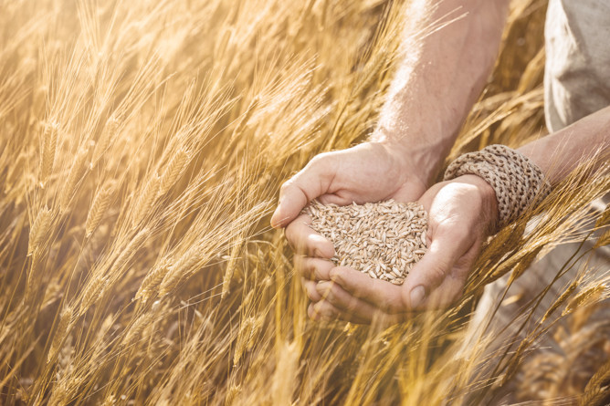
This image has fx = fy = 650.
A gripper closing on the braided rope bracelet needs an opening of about 5.7 cm.
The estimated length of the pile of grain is 9.6 cm.
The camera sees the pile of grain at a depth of 50.1 cm.
